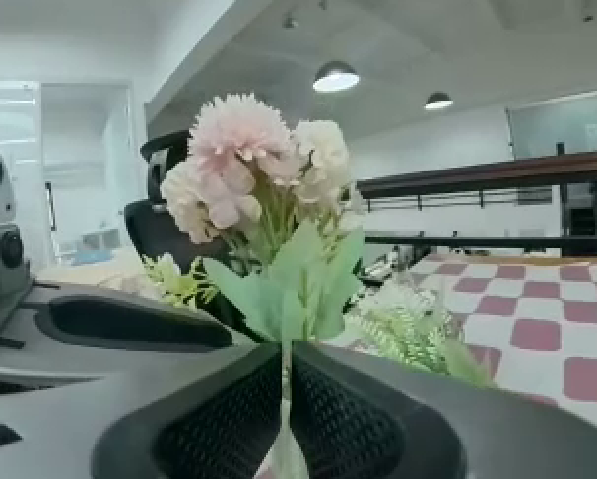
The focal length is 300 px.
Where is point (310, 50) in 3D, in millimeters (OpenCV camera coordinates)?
(217, -3053, 4244)

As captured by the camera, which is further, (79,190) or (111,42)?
(79,190)

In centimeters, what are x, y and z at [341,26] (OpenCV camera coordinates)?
(66.5, -306.2, 365.2)

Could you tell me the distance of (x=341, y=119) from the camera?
653.8 cm

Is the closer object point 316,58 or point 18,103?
point 18,103

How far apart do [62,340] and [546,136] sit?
6.929 meters

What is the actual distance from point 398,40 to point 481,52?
1735mm

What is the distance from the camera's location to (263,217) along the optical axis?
0.158 meters

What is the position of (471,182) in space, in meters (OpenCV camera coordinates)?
(0.518, -0.158, 0.812)

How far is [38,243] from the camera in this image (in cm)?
241.6

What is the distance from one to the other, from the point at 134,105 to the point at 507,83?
236.56 inches

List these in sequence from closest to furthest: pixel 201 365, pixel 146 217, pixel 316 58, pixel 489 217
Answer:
1. pixel 201 365
2. pixel 146 217
3. pixel 316 58
4. pixel 489 217

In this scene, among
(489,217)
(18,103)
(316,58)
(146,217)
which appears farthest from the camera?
(489,217)

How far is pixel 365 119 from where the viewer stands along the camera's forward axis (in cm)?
624.4

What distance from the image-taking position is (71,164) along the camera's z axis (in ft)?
8.775

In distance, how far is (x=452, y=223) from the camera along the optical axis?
5865 mm

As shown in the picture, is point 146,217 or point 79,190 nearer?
point 146,217

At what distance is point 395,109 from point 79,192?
19.233ft

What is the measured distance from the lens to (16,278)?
115 millimetres

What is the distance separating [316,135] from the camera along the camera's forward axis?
15.0 centimetres

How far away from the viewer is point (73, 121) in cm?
252.9

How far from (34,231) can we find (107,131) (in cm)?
132.3

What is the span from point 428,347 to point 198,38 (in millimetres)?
2272
